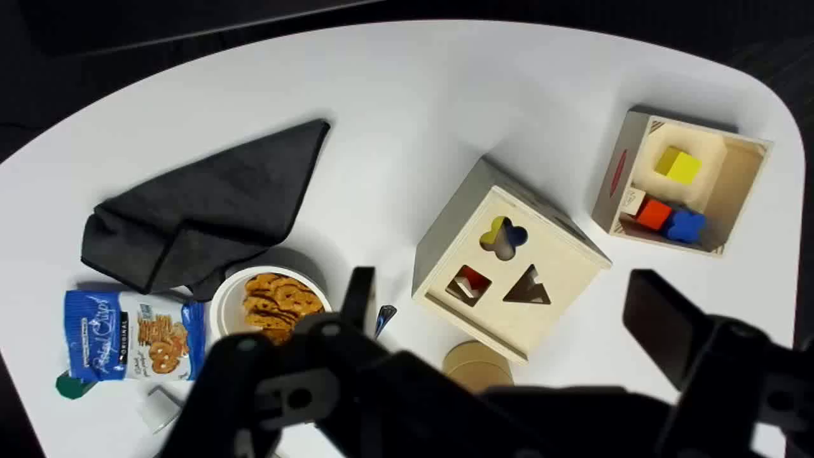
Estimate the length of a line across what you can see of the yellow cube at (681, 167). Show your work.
Real size ~ 4.0 cm
Endpoints: (661, 157), (695, 174)
Size in the image = sqrt((695 - 661)**2 + (174 - 157)**2) = 38 px
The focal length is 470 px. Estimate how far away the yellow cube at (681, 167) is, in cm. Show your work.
Distance = focal length * real size / size in the image = 470 * 4.0 / 38 = 49.5 cm
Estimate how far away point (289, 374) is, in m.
0.111
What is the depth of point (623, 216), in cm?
54.6
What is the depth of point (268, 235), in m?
0.593
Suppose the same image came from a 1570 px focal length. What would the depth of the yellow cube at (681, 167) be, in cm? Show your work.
Distance = focal length * real size / size in the image = 1570 * 4.0 / 38 = 165.3 cm
